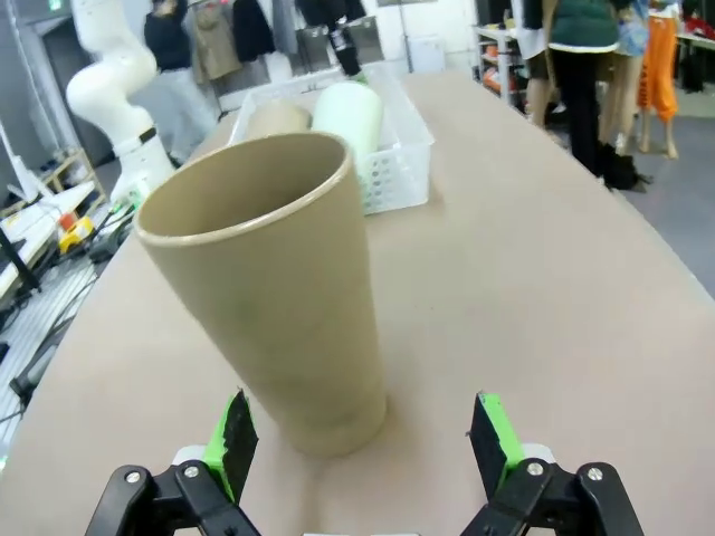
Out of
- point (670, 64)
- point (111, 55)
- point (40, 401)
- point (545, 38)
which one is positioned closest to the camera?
point (40, 401)

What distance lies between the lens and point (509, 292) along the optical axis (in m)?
0.286

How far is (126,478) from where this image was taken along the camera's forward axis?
0.082m

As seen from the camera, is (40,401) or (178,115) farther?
(178,115)

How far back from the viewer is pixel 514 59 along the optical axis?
7.759 feet

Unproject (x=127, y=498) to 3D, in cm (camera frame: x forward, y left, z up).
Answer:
(7.5, 5.5, -5.1)

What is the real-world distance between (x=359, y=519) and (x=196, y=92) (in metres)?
3.926

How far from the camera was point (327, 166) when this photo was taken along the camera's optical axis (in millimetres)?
159

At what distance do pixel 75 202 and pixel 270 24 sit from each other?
3.057m

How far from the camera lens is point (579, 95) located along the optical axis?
1.521m

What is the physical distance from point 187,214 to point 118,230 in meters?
0.759

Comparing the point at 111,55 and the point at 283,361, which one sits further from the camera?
the point at 111,55

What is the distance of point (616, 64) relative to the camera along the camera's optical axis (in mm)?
1537

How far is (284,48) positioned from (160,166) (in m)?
3.089

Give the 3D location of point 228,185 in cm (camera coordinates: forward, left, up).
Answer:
(17.2, 5.9, 4.4)

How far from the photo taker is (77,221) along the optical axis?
2.622 feet

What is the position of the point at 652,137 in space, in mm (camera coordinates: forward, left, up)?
(2270, -2143, 1066)

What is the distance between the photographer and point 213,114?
3597 millimetres

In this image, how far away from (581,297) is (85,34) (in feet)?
3.129

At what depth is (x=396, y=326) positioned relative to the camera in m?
0.283

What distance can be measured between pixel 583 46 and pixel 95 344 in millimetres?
1860

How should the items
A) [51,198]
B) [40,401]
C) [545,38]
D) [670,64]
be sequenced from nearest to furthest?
[40,401]
[51,198]
[545,38]
[670,64]

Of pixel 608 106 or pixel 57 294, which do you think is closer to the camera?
pixel 57 294
